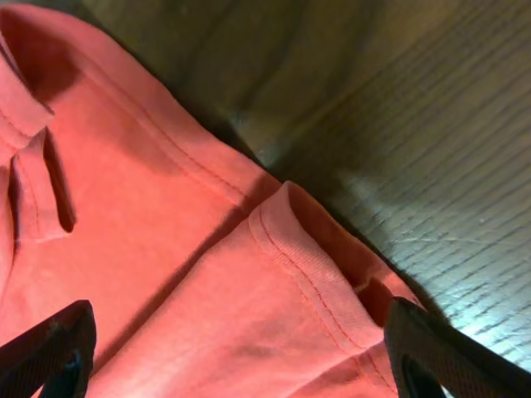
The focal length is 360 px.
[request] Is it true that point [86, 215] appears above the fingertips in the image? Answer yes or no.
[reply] Yes.
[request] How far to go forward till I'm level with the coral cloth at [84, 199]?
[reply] Something like 7.1 cm.
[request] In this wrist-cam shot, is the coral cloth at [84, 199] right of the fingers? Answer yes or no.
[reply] no
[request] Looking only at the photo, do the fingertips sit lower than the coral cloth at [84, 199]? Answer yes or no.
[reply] Yes.
